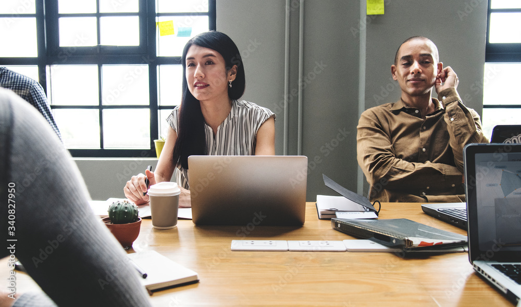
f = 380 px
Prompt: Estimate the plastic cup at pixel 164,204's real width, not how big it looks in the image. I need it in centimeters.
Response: Best guess: 7.6 cm.

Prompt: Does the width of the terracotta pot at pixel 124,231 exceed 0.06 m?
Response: yes

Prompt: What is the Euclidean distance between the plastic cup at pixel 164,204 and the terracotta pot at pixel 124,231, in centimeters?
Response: 18.1 cm

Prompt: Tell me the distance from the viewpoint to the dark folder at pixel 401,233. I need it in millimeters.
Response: 889 mm, roughly.

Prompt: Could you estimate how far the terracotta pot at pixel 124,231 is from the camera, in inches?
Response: Maybe 34.0 in.

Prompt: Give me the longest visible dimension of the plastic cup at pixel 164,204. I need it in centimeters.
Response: About 12.7 cm, I think.

